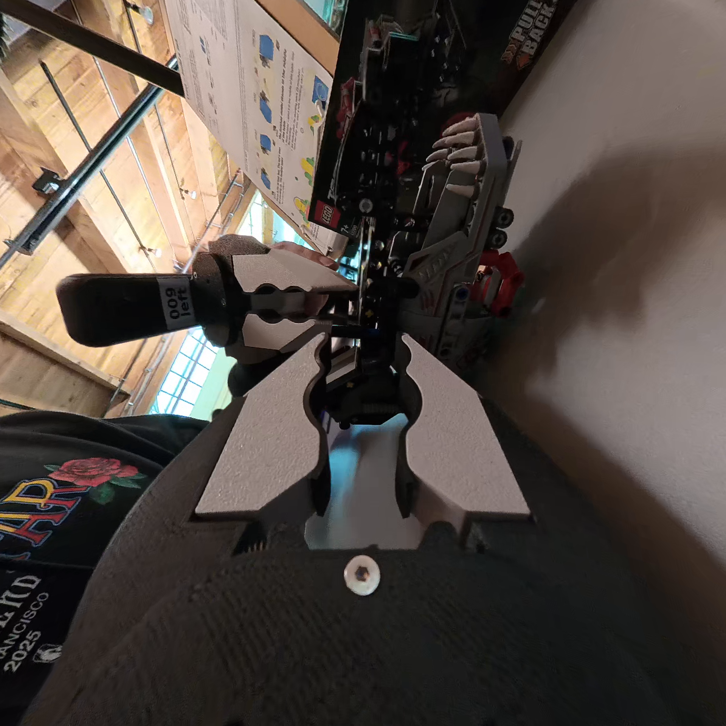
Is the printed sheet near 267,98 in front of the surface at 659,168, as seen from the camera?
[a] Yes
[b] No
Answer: b
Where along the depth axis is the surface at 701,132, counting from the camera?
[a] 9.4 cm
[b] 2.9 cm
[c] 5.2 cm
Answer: a
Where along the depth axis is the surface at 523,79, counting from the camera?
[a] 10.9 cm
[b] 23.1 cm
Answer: b
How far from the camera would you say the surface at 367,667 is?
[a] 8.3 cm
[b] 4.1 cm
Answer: b
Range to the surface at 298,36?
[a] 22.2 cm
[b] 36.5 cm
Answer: b
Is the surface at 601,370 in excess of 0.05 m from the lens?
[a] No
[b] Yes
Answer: b
